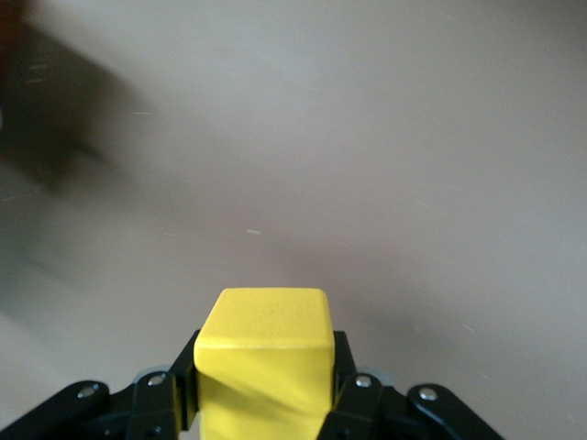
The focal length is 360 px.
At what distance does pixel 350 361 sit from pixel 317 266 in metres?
0.28

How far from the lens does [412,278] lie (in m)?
0.40

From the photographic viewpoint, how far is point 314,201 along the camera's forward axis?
15.71 inches

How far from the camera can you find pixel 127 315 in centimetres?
45.5

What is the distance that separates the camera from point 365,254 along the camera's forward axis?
15.76 inches

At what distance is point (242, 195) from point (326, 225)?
0.10 metres

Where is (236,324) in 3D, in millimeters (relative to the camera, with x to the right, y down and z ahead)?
(-23, 39, 135)

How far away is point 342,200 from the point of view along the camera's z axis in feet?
1.29

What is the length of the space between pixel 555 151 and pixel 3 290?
27.12 inches

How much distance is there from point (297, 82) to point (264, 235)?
0.17 m

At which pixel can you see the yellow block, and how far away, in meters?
(266, 362), 0.124 meters

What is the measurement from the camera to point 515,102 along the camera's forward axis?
35.5 cm

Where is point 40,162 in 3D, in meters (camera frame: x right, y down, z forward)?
(-0.317, -0.073, 0.436)

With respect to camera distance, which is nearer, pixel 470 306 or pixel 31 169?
pixel 470 306

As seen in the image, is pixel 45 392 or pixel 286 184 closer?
pixel 286 184

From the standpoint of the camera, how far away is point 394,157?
0.38 metres

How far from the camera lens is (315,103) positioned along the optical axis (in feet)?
1.25

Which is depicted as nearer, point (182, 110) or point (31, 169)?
point (182, 110)
